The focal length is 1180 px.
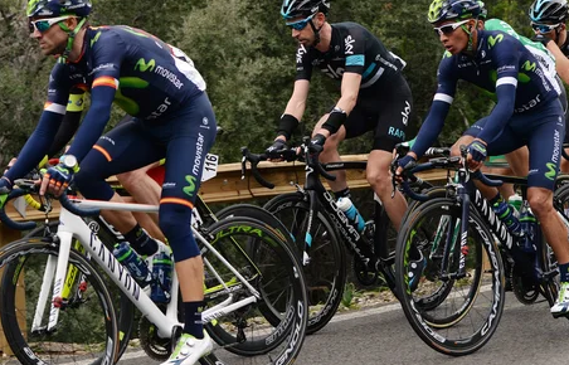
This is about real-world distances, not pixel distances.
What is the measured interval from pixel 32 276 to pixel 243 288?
4.76ft

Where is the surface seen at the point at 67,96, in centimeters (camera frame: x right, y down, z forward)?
(-118, -47, 643)

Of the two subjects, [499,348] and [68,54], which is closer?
[68,54]

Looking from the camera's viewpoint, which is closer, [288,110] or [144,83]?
[144,83]

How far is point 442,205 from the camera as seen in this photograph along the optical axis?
24.0 ft

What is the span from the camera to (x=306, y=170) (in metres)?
8.16

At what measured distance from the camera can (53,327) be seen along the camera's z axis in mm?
5861

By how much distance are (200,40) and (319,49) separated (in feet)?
64.9

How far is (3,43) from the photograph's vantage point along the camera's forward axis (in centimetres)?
3242

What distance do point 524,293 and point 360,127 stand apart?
172 centimetres

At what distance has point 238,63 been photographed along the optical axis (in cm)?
2875

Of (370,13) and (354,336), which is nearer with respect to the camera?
(354,336)

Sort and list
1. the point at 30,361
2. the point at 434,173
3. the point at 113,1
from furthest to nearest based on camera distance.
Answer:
the point at 113,1 > the point at 434,173 > the point at 30,361

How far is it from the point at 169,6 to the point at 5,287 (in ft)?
88.0

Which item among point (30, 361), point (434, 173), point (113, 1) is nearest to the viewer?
point (30, 361)

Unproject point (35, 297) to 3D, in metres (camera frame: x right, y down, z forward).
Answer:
(-1.25, 0.58, 5.97)

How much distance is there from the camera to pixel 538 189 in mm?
7730

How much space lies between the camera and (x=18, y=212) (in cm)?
750

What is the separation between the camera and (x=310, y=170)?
26.8 feet

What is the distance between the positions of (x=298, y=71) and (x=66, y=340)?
10.5ft

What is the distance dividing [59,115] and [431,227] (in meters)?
2.39

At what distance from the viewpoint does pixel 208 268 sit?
665 centimetres

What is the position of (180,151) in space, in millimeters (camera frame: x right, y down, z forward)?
(-561, -167, 6386)
